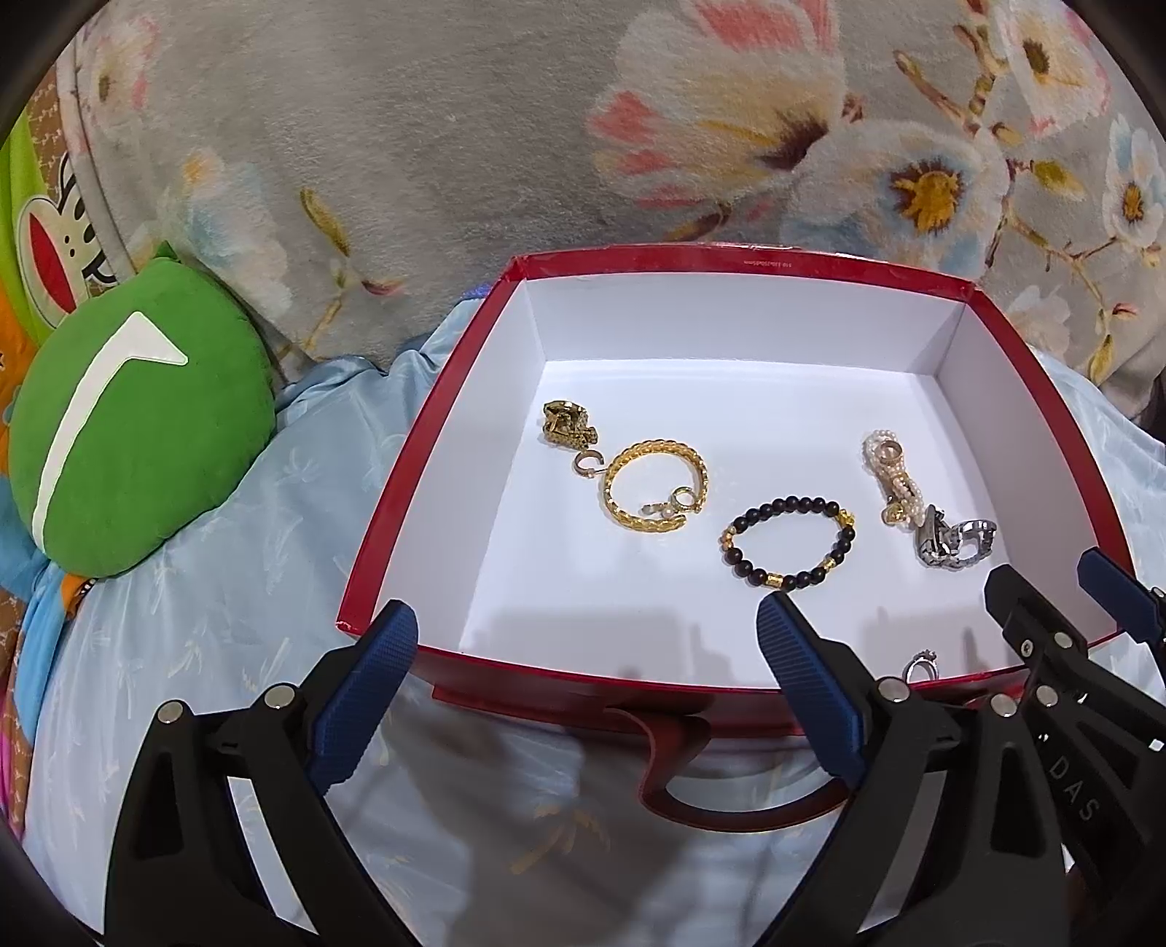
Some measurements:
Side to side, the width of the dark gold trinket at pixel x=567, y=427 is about 3.1 cm.
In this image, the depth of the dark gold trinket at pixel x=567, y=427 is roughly 27.6 cm.
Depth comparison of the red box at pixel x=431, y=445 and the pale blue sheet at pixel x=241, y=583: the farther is the pale blue sheet.
